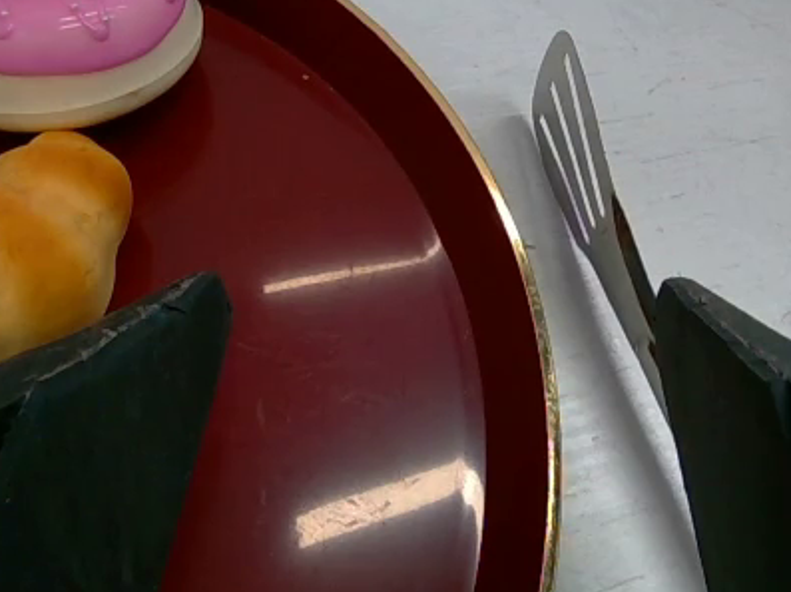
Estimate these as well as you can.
(1) Would taping a card over the left half of the image leave the pink-topped cake mostly uncovered?
Solution: No
(2) In a 1x2 grid whose cells are indexed by increasing x, which cell contains the pink-topped cake, column 1 or column 0?
Solution: Column 0
